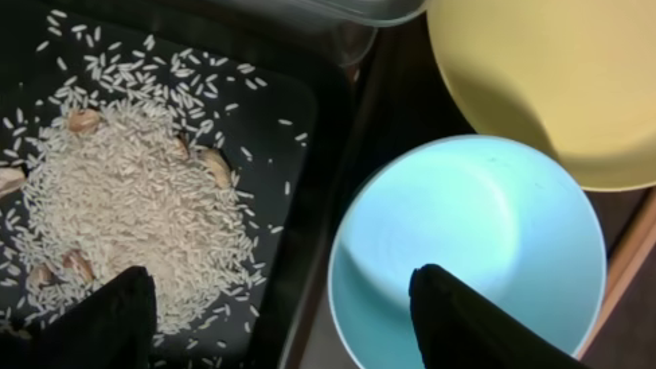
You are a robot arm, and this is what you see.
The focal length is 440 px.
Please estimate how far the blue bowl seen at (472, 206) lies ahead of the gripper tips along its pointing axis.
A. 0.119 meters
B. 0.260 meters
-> A. 0.119 meters
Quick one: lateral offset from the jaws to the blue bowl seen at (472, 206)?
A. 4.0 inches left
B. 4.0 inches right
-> B. 4.0 inches right
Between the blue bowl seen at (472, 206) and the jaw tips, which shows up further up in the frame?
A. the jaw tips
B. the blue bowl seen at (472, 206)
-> B. the blue bowl seen at (472, 206)
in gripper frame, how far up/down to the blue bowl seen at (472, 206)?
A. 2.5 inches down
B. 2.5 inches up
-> A. 2.5 inches down
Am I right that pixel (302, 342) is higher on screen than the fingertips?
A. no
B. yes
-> A. no
